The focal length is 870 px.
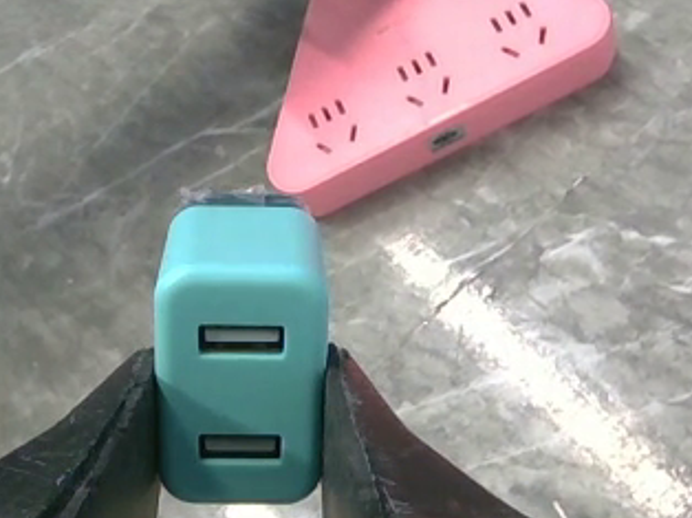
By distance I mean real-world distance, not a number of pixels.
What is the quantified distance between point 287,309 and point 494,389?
21.2 centimetres

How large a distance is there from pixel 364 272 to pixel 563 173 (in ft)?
0.292

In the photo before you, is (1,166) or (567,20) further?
(1,166)

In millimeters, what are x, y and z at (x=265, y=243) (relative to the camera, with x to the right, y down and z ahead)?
(-12, -2, 133)

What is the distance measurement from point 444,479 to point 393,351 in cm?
25.5

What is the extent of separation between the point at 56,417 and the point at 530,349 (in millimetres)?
214

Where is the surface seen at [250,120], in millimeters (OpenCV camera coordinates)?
(-48, -69, 429)

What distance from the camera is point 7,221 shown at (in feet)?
1.516

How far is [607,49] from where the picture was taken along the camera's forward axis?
0.348 m

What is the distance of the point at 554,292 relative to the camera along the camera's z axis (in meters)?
0.334

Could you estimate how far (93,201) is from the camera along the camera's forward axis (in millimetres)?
444

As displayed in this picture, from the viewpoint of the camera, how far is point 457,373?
33.3 cm

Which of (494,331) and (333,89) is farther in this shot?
(333,89)

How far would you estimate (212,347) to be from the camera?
0.127 m

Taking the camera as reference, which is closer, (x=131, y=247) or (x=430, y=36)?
(x=430, y=36)

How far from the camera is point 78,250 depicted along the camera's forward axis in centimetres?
43.3

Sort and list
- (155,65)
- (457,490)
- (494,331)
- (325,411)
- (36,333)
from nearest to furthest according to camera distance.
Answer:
(457,490), (325,411), (494,331), (36,333), (155,65)

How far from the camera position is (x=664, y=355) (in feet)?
1.014

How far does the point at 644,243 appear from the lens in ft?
1.082

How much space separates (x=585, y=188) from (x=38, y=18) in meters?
0.367

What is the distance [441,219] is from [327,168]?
0.052 meters

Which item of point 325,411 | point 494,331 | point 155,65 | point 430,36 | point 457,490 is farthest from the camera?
point 155,65

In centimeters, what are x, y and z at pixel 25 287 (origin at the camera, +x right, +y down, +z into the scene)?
(-16.5, 1.5, 43.4)
